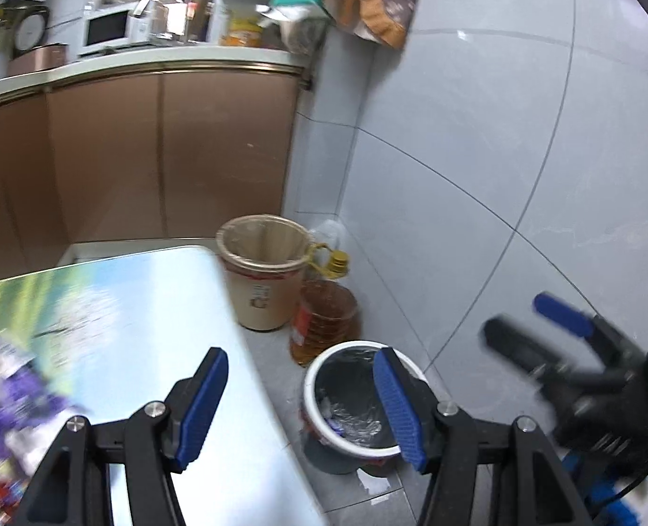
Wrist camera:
Between the table at pixel 155,317 and the beige lined bucket at pixel 263,279, the lens is nearest to the table.
As far as I can tell, the round trash bin at pixel 329,354 is 0.53 m from the camera.
The distance separating the table at pixel 155,317 and the round trash bin at pixel 329,354 is roughly 0.34 m.
The point at 242,214 lies at roughly 1.05 m from the camera.
Checking the point at 418,79 against the point at 233,263, the one with less depth is the point at 418,79.
Measured in 3D, the distance from the point at 385,269 to the beige lined bucket at pixel 263,279 is 0.30 m.
Along the camera's viewing axis, the point at 222,408 is 0.22 m out.
